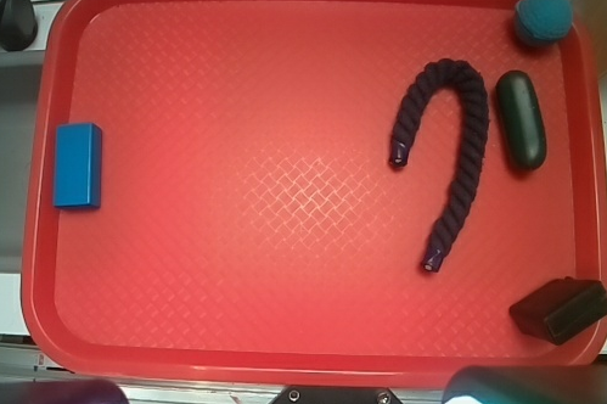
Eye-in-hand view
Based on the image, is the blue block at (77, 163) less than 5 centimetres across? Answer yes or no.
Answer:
Yes.
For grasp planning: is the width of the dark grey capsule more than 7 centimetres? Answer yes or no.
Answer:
No.
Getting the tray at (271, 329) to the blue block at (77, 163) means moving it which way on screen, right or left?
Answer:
Left.
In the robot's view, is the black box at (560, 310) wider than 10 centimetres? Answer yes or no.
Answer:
No.
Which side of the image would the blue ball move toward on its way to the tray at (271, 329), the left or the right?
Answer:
Left.
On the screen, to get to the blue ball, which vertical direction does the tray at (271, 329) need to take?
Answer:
Up.
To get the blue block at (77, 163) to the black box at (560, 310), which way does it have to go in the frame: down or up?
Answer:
Down.
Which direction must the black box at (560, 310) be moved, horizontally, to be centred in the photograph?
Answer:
Left.
